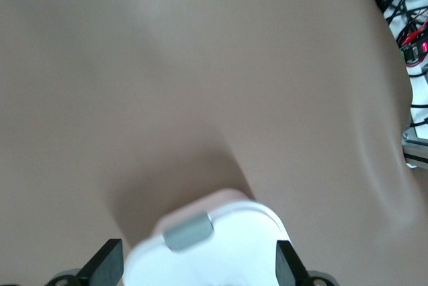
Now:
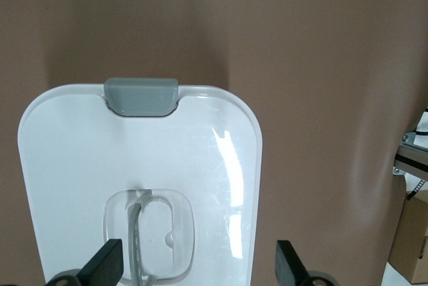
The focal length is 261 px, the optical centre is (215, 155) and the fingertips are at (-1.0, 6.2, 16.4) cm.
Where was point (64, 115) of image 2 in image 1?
[148, 267]
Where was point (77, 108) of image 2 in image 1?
[153, 259]
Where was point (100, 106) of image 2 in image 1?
[166, 251]
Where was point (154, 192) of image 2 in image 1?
[224, 285]
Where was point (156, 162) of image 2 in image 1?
[216, 267]
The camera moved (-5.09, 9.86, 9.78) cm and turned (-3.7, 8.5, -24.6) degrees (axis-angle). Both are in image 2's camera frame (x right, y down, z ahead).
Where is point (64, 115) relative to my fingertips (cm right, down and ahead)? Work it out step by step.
Same point in image 1: (148, 267)
Lens distortion: small
Without the rotation = (148, 267) rotated by (3.7, -8.5, 24.6) degrees = (68, 207)
Shift in y = 207 − 115 = 92 px
Pixels from centre = 207 − 155 = 52 px
Depth = (focal length × move down − pixels from centre × move ahead) ÷ shift = (261 × 9.86 − 52 × 9.78) ÷ 92 = (2573.46 − 508.56) ÷ 92 = 2064.9 ÷ 92 = 22.4 cm
Right of the camera ≈ -13.1 cm
Down from the camera ≈ -3.5 cm
Offset = (right, down, depth) − fingertips = (-13.1, -3.5, 22.4) − (-1.0, 6.2, 16.4) = (-12.1, -9.7, 6.0) cm
Would closing now pinch that exact spot? no
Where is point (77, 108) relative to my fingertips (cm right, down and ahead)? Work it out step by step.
Same point in image 1: (153, 259)
Lens distortion: small
Without the rotation = (153, 259) rotated by (3.7, -8.5, 24.6) degrees = (77, 201)
Shift in y = 201 − 108 = 93 px
Pixels from centre = 201 − 155 = 46 px
Depth = (focal length × move down − pixels from centre × move ahead) ÷ shift = (261 × 9.86 − 46 × 9.78) ÷ 93 = (2573.46 − 449.88) ÷ 93 = 2123.58 ÷ 93 = 22.8 cm
Right of the camera = (x − centre x) × depth ÷ focal length = (77 − 215) × 22.8 ÷ 261 = -12.1 cm
Down from the camera = (y − centre y) × depth ÷ focal length = (108 − 155) × 22.8 ÷ 261 = -4.1 cm
Offset = (right, down, depth) − fingertips = (-12.1, -4.1, 22.8) − (-1.0, 6.2, 16.4) = (-11.1, -10.3, 6.4) cm
Would closing now pinch that exact spot? no
